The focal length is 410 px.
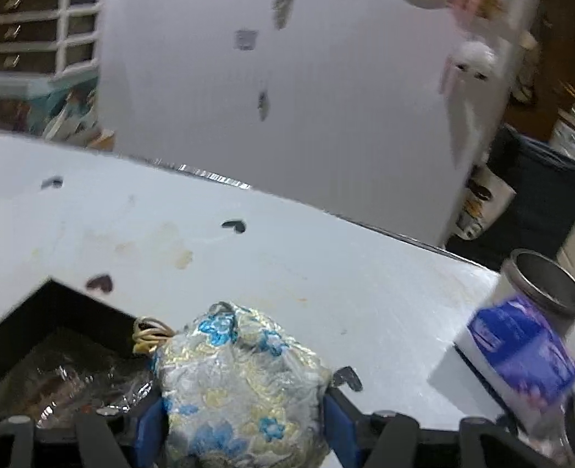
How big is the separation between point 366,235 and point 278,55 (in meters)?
0.713

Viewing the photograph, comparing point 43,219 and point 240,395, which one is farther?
point 43,219

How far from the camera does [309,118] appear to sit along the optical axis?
108.5cm

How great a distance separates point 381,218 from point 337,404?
1.095 m

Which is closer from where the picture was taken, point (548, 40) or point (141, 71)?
point (141, 71)

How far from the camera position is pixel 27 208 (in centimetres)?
42.3

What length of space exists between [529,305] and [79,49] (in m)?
1.229

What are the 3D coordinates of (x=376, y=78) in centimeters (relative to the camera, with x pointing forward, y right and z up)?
(98.7, 23.1, 40.4)

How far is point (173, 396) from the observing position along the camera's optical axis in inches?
4.37

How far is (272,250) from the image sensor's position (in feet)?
1.450

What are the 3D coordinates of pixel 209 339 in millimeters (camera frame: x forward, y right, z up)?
(125, -25, -33)

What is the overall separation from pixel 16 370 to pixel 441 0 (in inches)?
42.07

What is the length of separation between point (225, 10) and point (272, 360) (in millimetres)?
1091

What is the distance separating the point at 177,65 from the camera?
1.095 m

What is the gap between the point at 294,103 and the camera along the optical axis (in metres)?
1.076

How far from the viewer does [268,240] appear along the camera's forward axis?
0.454 m

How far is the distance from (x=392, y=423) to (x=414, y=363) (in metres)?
0.280

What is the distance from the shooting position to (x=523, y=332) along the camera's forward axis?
12.46 inches

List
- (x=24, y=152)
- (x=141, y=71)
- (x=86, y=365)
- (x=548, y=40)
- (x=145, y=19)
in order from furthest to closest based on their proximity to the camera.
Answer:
(x=548, y=40) → (x=141, y=71) → (x=145, y=19) → (x=24, y=152) → (x=86, y=365)

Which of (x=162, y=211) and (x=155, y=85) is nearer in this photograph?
(x=162, y=211)

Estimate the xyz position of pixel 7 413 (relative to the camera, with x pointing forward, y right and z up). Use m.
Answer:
(0.206, -0.186, -0.114)

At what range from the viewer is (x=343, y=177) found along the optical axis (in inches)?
44.95

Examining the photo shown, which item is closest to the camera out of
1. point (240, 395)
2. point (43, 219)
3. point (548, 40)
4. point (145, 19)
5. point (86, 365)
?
point (240, 395)
